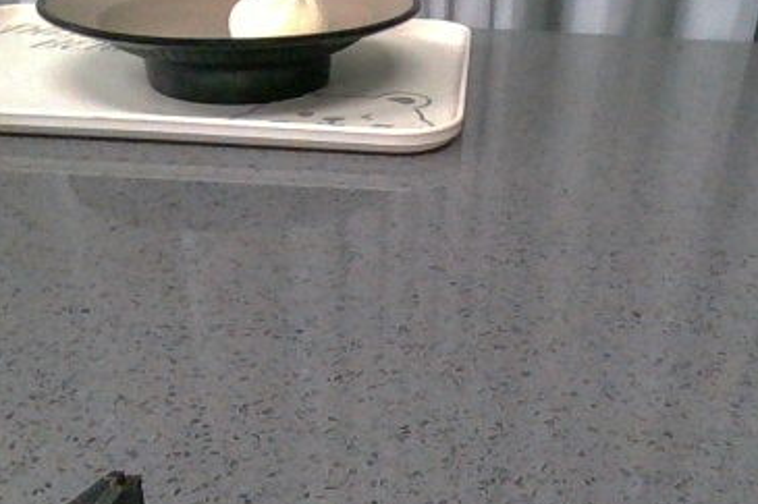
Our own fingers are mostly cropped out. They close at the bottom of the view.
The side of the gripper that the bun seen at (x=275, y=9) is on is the left.
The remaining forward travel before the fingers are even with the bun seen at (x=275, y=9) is 41.6 cm.
